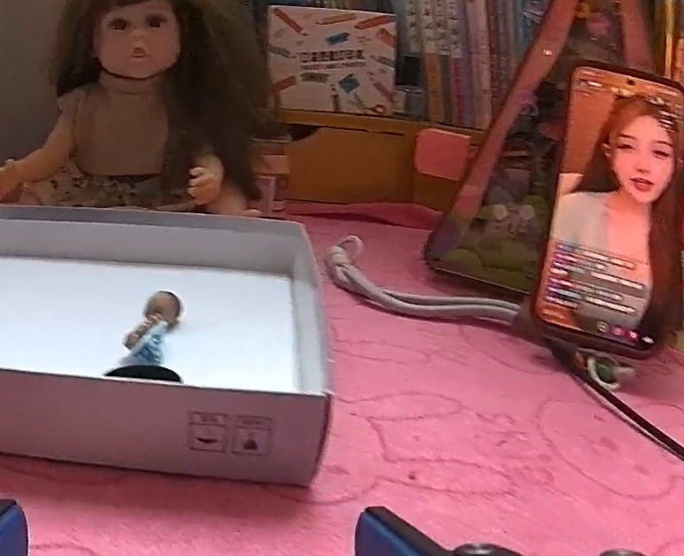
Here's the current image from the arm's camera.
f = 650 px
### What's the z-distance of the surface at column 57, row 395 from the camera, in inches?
Approximately 7.7 inches.

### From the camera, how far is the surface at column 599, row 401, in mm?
About 315 millimeters.

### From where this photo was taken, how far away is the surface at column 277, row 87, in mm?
Somewhere near 590 millimeters.

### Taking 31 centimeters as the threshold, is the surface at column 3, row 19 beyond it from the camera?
yes

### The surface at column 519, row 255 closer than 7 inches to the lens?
no

